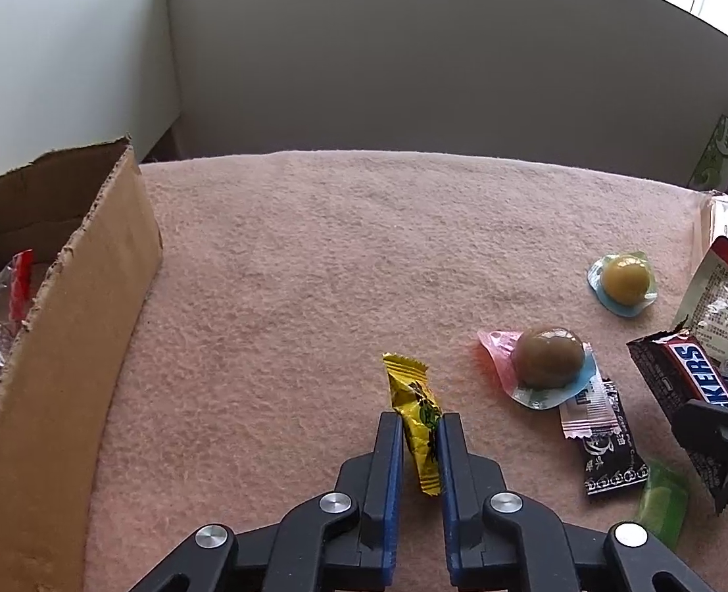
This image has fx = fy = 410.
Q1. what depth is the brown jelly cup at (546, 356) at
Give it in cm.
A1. 14cm

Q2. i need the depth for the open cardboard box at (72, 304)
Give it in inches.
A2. 4in

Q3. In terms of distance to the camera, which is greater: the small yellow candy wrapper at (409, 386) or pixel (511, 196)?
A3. Pixel (511, 196)

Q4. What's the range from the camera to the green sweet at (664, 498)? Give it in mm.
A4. 101mm

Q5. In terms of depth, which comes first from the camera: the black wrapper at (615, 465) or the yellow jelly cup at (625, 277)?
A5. The black wrapper

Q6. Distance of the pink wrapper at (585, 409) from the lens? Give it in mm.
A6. 128mm

